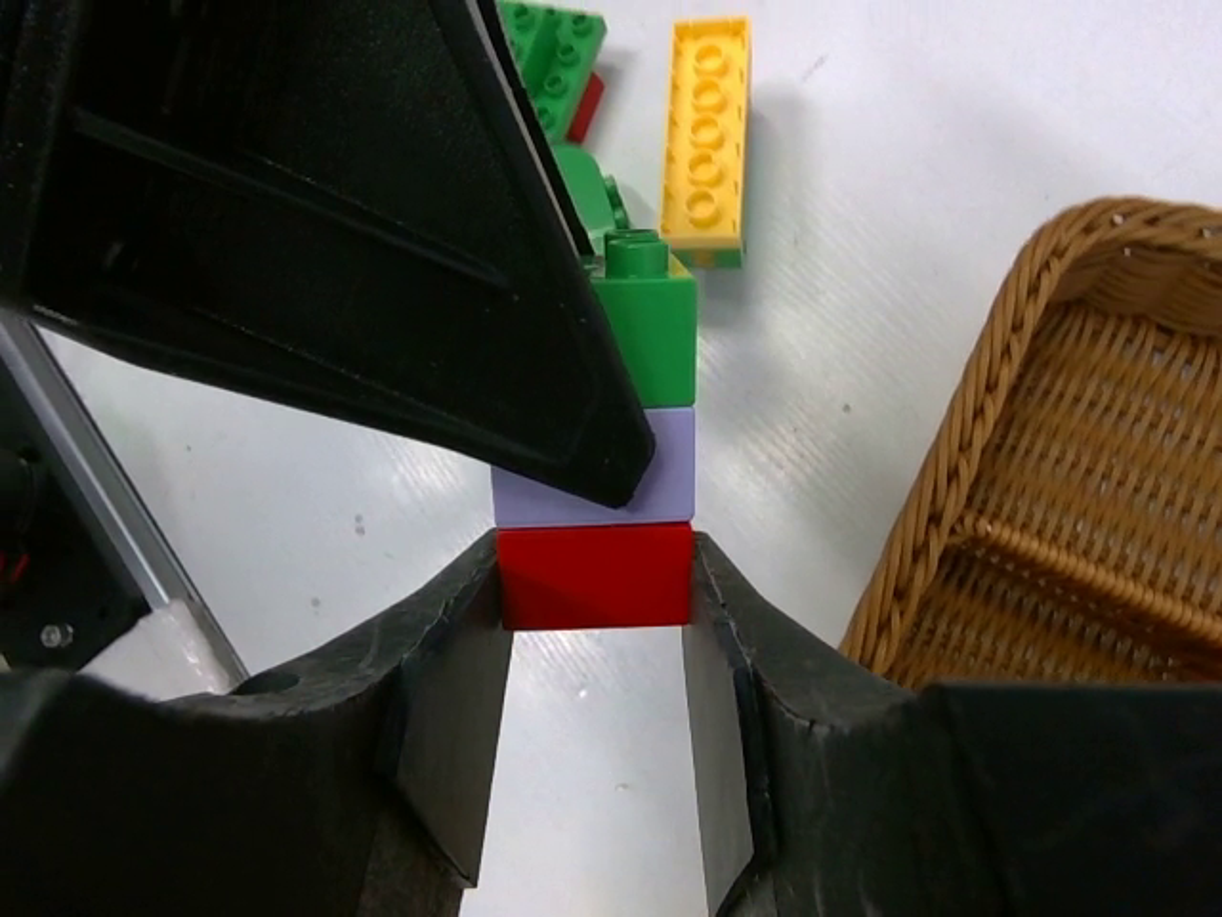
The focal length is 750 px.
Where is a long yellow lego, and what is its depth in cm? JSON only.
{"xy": [711, 52], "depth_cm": 30.1}
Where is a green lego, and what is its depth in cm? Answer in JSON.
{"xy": [642, 285], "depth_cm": 10.9}
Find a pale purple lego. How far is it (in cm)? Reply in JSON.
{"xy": [524, 505], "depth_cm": 12.3}
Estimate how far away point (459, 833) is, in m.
0.098
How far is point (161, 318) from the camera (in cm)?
9.1
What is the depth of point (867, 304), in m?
0.317
